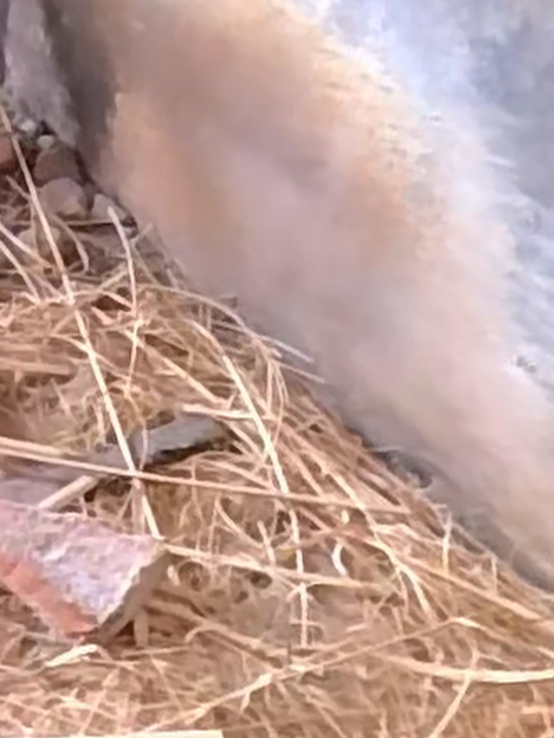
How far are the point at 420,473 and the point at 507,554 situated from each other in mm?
124

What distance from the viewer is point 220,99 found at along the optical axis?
105.9cm

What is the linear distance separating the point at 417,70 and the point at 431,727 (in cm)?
50.6

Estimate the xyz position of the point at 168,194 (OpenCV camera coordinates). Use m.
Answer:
(-0.122, -0.197, 1.208)

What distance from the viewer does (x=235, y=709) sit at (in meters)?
0.84

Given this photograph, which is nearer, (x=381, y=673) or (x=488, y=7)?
(x=488, y=7)

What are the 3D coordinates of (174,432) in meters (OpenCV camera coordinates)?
(-0.099, 0.059, 1.043)

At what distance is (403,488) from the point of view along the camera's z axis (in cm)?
101.5

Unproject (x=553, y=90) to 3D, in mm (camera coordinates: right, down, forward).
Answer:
(193, -198, 785)

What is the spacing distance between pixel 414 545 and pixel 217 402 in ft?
0.74

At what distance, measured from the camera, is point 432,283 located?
95.5 cm

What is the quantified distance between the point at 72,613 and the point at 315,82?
0.49m

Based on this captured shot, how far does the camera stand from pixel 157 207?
48.57 inches

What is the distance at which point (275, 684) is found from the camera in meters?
0.86

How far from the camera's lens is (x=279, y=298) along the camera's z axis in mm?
1125

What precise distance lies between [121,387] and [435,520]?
31.9 cm

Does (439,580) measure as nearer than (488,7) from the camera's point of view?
No

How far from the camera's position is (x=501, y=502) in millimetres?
1012

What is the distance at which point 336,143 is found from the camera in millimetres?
963

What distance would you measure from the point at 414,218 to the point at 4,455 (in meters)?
0.42
